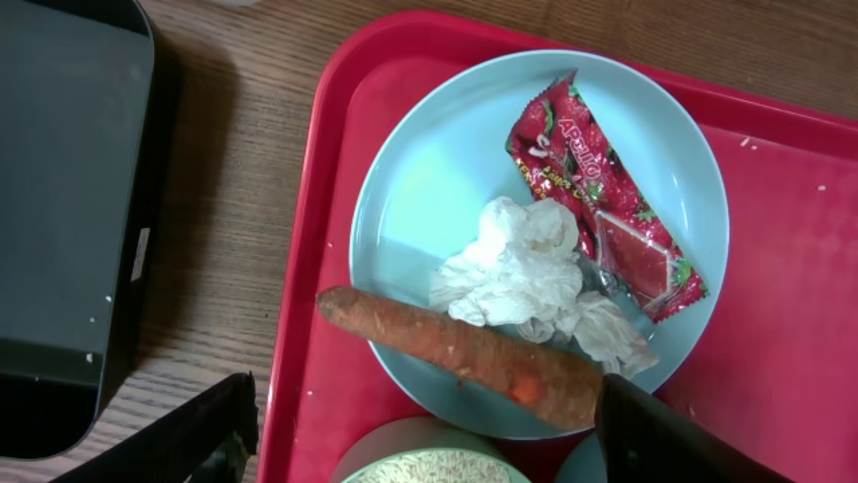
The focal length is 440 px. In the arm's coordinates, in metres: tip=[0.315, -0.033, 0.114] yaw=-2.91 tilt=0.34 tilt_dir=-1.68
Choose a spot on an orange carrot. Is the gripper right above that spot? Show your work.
Orange carrot: pixel (543, 376)
Going straight down, the gripper lands at: (398, 279)
Offset right in the picture ~ 0.062 m
Offset up in the picture ~ -0.037 m
Picture right, in the arm's axes = (cos(yaw), sin(yaw)) = (cos(-2.91), sin(-2.91)) = (-0.973, -0.230)
Picture up, in the arm's axes = (-sin(yaw), cos(yaw)) = (0.230, -0.973)
Move = offset right * picture right + offset up * picture up = 0.062 * (-0.973, -0.230) + (-0.037) * (0.230, -0.973) = (-0.069, 0.022) m
New position = tip + move = (0.315, -0.033) + (-0.069, 0.022) = (0.246, -0.011) m
Length of the move = sqrt((-0.069)**2 + 0.022**2) = 0.072 m
Lined up (within 0.02 m)? 0.072 >= 0.02, so no
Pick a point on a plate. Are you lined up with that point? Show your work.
Plate: pixel (443, 169)
Going straight down, the gripper lands at: (398, 279)
Offset right in the picture ~ 0.021 m
Offset up in the picture ~ 0.054 m
Picture right, in the arm's axes = (cos(yaw), sin(yaw)) = (cos(-2.91), sin(-2.91)) = (-0.973, -0.230)
Picture up, in the arm's axes = (-sin(yaw), cos(yaw)) = (0.230, -0.973)
Move = offset right * picture right + offset up * picture up = 0.021 * (-0.973, -0.230) + 0.054 * (0.230, -0.973) = (-0.008, -0.057) m
New position = tip + move = (0.315, -0.033) + (-0.008, -0.057) = (0.307, -0.090) m
Length of the move = sqrt((-0.008)**2 + (-0.057)**2) = 0.058 m
Lined up (within 0.02 m)? 0.058 >= 0.02, so no
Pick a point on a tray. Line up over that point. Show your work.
Tray: pixel (770, 361)
Going straight down, the gripper lands at: (398, 279)
Offset right in the picture ~ 0.217 m
Offset up in the picture ~ -0.054 m
Picture right, in the arm's axes = (cos(yaw), sin(yaw)) = (cos(-2.91), sin(-2.91)) = (-0.973, -0.230)
Picture up, in the arm's axes = (-sin(yaw), cos(yaw)) = (0.230, -0.973)
Move = offset right * picture right + offset up * picture up = 0.217 * (-0.973, -0.230) + (-0.054) * (0.230, -0.973) = (-0.224, 0.003) m
New position = tip + move = (0.315, -0.033) + (-0.224, 0.003) = (0.091, -0.030) m
Length of the move = sqrt((-0.224)**2 + 0.003**2) = 0.224 m
Lined up before the move (within 0.02 m)? 0.224 >= 0.02, so no
